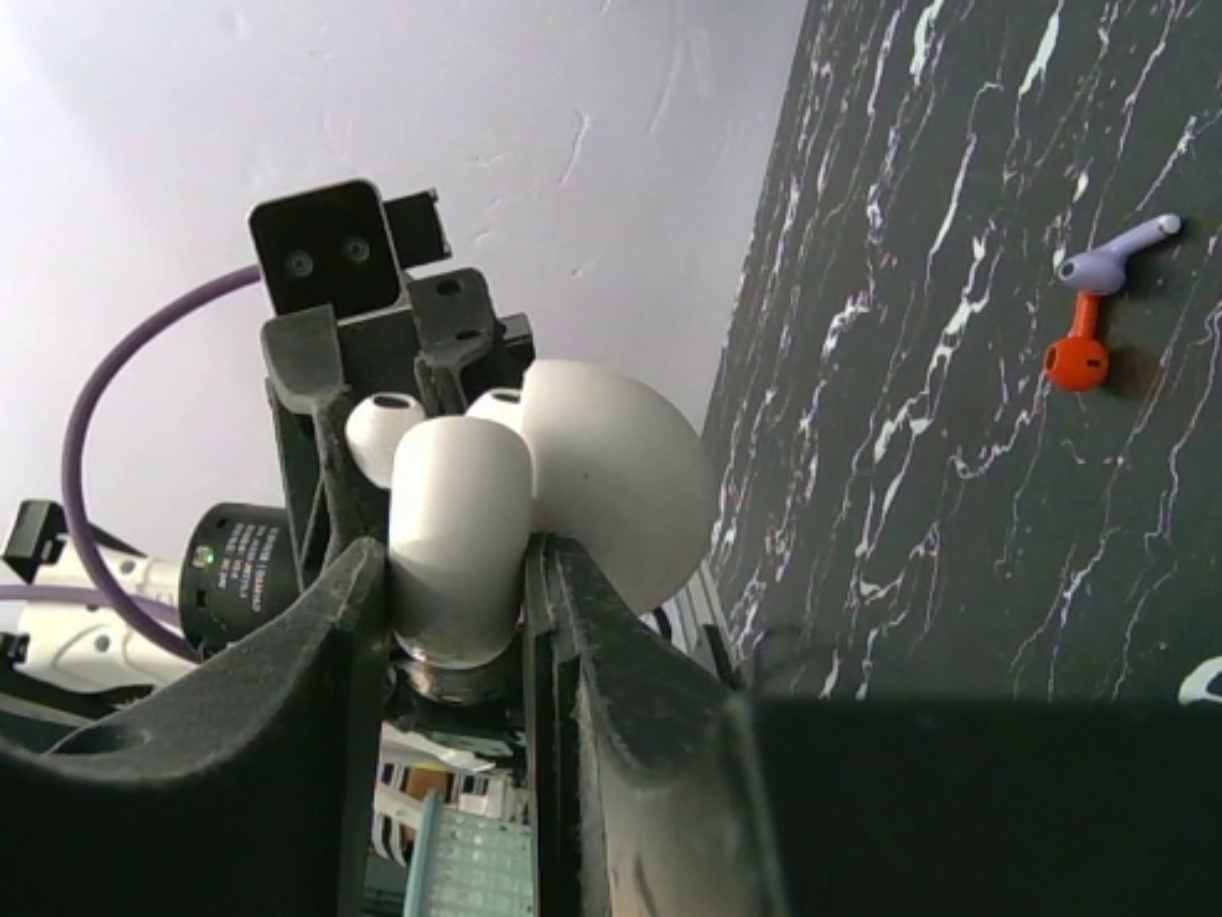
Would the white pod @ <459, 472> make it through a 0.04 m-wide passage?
Yes.

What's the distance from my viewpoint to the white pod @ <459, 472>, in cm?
13.1 cm.

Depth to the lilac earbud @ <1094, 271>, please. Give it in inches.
10.6 in.

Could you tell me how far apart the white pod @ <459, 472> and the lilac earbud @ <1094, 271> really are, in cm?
Roughly 22.5 cm in a straight line.

